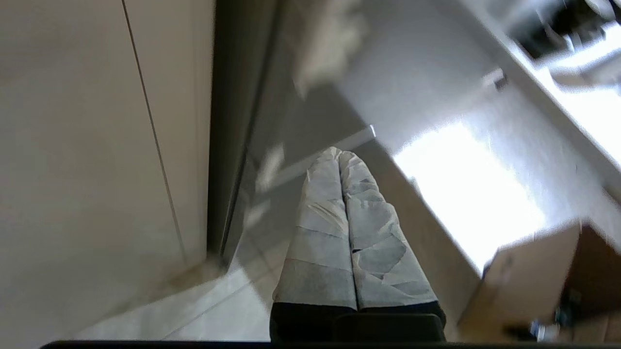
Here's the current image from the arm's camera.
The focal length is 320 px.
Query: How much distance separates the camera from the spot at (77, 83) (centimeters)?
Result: 26.6
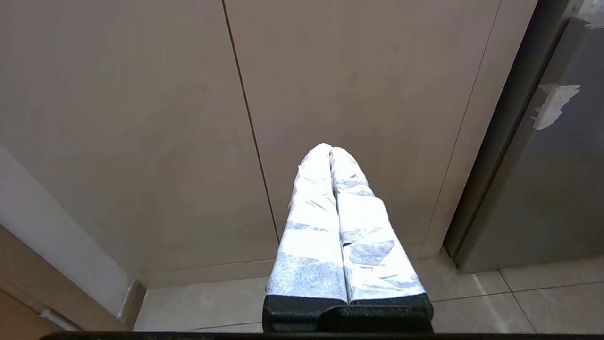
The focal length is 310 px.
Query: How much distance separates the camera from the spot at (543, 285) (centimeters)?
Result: 92.2
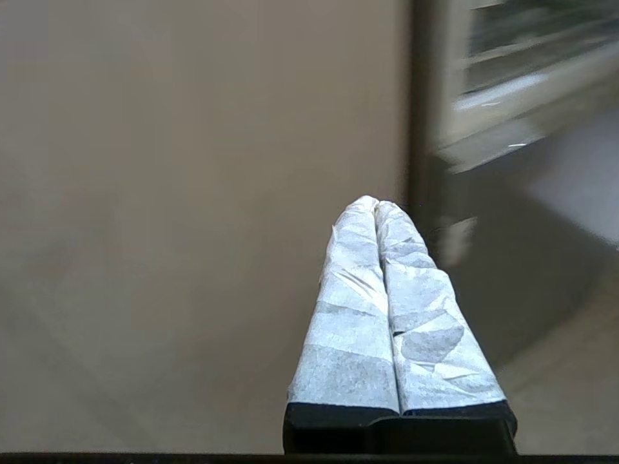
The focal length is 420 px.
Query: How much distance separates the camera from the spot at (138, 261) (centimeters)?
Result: 62.8
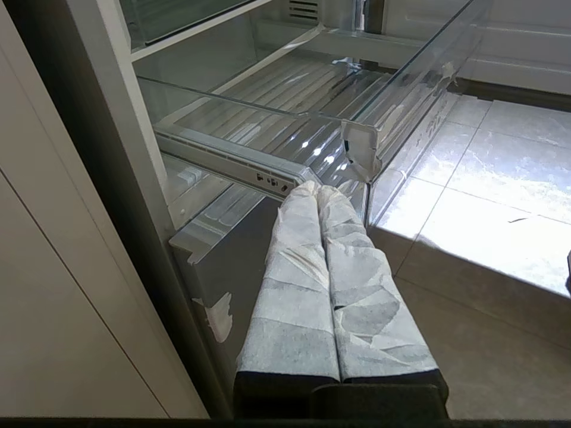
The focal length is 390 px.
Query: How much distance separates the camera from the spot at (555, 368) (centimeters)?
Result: 109.2
